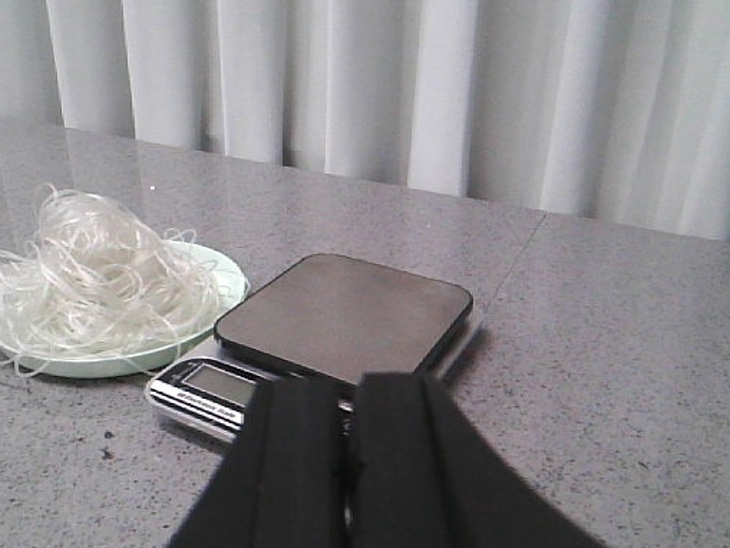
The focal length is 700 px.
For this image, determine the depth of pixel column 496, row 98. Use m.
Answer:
The depth is 0.763 m.
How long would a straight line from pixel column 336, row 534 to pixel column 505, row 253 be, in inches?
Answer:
Best guess: 23.6 in.
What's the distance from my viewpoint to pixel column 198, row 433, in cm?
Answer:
Estimated at 42.1 cm.
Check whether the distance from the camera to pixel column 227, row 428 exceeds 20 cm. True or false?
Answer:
True
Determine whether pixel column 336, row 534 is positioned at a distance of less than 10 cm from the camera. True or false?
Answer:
True
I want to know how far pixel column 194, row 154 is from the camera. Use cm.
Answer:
89.3 cm or so.
